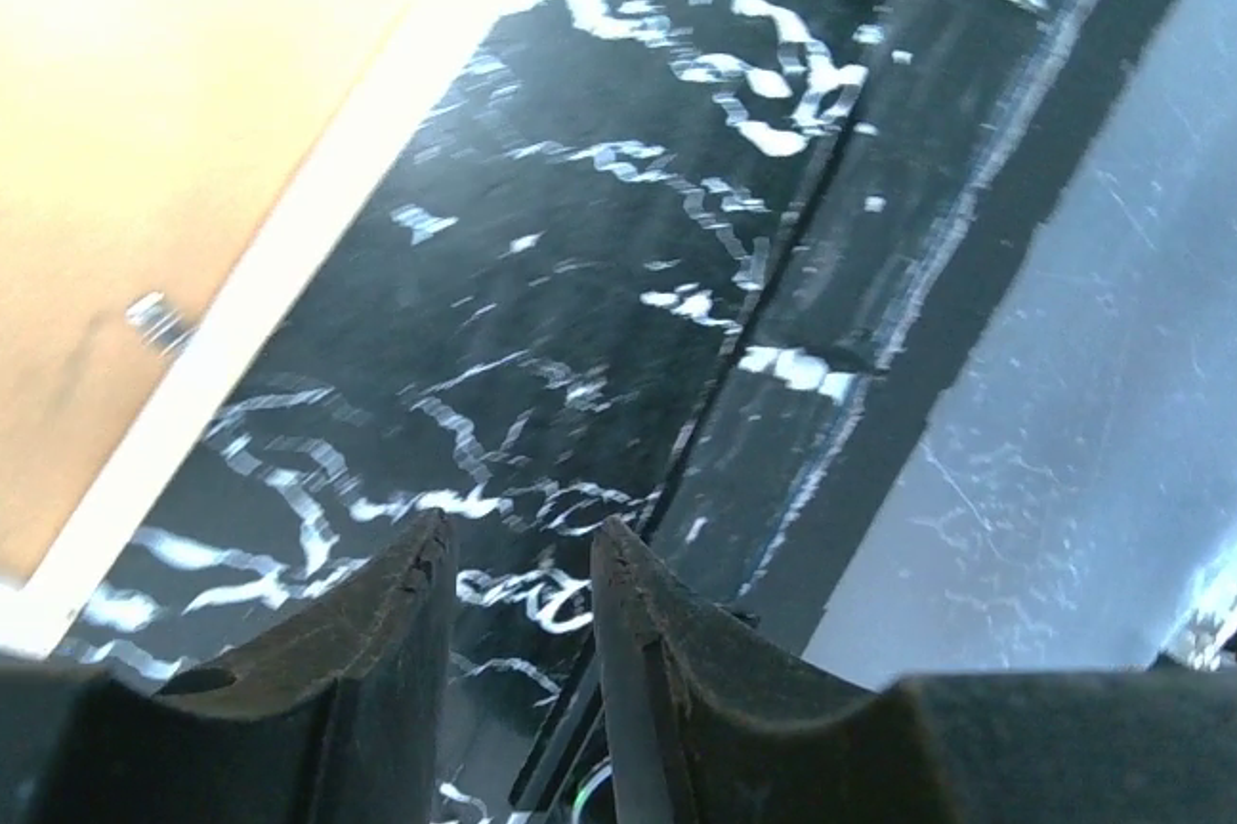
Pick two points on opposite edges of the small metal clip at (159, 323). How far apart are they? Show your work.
Real size ~ 1.6 cm
Edge pixels: (138, 301), (180, 345)
Size in the image = sqrt((180 - 138)**2 + (345 - 301)**2) = 61 px
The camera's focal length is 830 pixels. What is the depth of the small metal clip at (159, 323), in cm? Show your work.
Distance = focal length * real size / size in the image = 830 * 1.6 / 61 = 21.8 cm
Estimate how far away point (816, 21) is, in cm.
27.5
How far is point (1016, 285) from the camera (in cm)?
36.7
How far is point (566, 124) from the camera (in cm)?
25.7
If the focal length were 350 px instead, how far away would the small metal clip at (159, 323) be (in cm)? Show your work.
Distance = focal length * real size / size in the image = 350 * 1.6 / 61 = 9.2 cm
